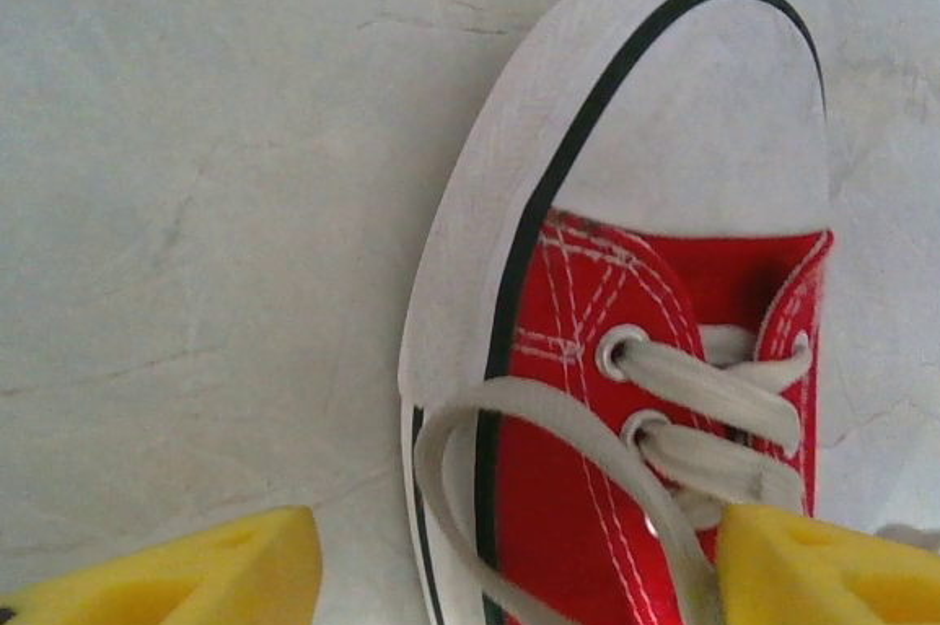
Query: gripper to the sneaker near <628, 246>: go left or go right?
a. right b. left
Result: a
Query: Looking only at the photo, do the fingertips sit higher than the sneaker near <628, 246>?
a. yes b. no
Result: b
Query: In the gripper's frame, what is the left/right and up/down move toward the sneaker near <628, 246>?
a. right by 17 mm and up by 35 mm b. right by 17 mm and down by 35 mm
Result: a
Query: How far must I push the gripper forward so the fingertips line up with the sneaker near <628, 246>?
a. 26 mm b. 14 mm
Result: a
